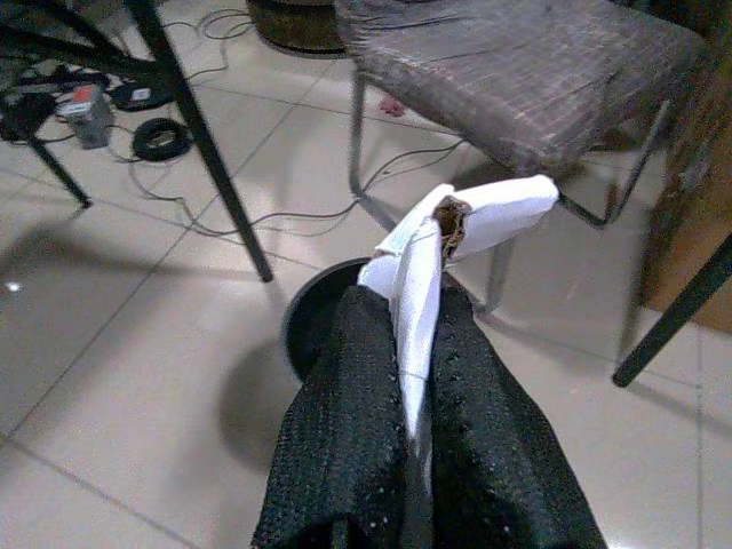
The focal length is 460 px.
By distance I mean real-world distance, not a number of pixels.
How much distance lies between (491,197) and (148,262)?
3.484 ft

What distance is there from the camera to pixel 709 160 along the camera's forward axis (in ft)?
2.421

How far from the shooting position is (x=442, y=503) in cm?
6.0

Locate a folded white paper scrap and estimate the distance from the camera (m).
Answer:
(440, 245), 0.078 m

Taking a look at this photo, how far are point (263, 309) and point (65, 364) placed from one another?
39.0 centimetres

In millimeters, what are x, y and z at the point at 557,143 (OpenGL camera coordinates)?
(234, 155, -567)

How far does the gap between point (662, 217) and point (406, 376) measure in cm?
99.9

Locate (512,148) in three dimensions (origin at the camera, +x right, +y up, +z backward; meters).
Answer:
(0.182, 0.152, -0.575)

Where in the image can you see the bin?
(326, 310)

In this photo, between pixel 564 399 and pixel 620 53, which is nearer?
pixel 620 53

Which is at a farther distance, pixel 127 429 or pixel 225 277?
pixel 225 277

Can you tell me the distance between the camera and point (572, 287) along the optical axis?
904 millimetres

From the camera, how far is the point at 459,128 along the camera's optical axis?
0.640 m

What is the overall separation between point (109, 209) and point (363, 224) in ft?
2.064

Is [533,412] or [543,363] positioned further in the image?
[543,363]

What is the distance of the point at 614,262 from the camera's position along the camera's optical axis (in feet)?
3.046

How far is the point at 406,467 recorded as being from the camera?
6.3cm

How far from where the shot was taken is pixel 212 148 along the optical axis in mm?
698

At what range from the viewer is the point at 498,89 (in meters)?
0.613
